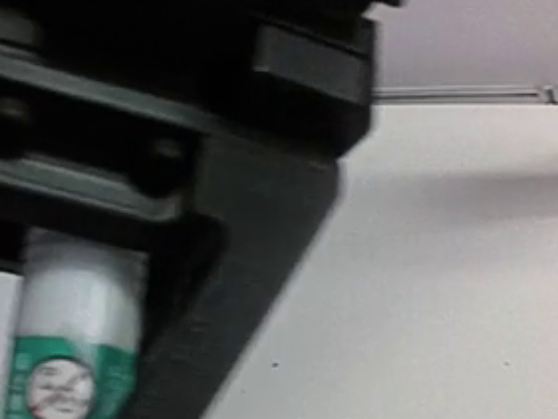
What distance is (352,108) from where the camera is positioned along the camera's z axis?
3.47 inches

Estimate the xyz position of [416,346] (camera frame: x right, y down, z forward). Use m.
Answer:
(0.106, 0.104, 0.506)

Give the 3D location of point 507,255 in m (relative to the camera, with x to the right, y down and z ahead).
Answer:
(0.194, 0.038, 0.552)

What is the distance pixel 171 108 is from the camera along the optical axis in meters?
0.084

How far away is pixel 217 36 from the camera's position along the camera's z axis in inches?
3.28

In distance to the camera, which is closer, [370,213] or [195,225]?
[195,225]

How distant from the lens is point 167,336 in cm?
8.1

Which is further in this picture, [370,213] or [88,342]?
[370,213]

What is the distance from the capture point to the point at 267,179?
86 millimetres

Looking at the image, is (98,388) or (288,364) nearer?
(98,388)

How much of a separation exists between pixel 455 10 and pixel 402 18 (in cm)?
6.0

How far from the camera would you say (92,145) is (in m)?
0.084

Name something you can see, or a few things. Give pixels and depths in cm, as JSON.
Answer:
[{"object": "green label", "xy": [58, 412], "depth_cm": 8.1}]

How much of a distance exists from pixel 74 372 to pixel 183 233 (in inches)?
0.90

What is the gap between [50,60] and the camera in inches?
3.13

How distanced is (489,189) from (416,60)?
8.07 inches

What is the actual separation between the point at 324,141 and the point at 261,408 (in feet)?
1.422

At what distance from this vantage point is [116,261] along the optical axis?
3.50 inches
